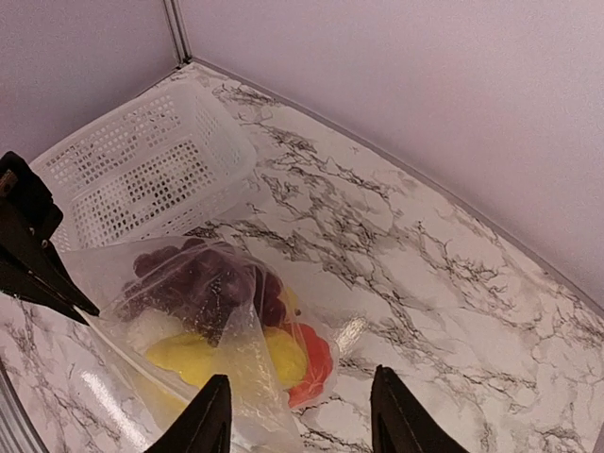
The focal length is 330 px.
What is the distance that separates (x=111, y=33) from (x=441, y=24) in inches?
26.69

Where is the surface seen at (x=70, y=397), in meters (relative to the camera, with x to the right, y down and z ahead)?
(-0.313, 0.242, 0.335)

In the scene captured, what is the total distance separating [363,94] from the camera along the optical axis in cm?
50.2

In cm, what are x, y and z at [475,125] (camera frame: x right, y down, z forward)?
(25.3, -13.7, 39.4)

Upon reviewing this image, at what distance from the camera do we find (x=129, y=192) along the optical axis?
0.504 meters

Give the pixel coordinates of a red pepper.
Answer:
[315,363]

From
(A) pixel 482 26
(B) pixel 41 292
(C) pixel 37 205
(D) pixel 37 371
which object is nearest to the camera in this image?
(B) pixel 41 292

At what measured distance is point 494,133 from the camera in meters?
0.377

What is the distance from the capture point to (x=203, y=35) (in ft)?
2.180

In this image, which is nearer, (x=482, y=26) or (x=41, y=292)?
(x=41, y=292)

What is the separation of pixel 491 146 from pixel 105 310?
0.480m

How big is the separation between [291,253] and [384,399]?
1.195 ft

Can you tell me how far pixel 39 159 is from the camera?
1.360 ft

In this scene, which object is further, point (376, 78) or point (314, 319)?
point (376, 78)

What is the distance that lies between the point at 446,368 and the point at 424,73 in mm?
396

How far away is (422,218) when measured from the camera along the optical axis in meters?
0.470

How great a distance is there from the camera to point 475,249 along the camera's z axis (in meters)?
0.440

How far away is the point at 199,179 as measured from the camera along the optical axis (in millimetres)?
514
